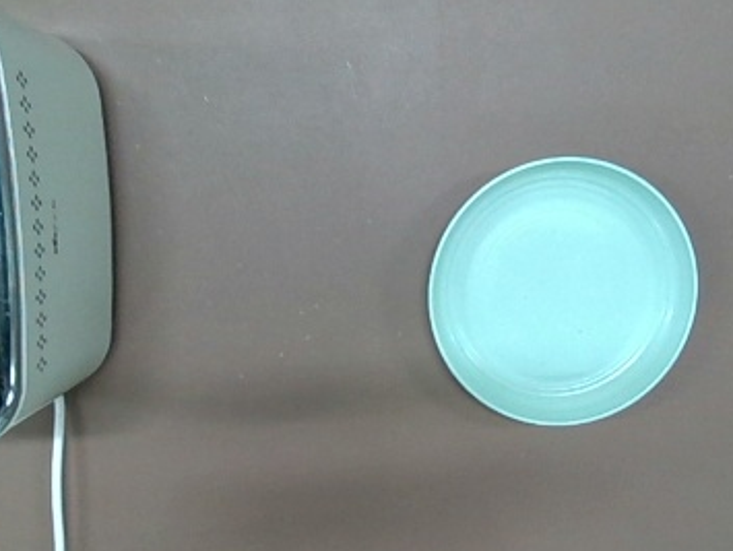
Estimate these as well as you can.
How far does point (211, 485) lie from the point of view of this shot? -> ~626 mm
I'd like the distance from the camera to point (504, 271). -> ~601 mm
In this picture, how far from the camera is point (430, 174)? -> ~599 mm
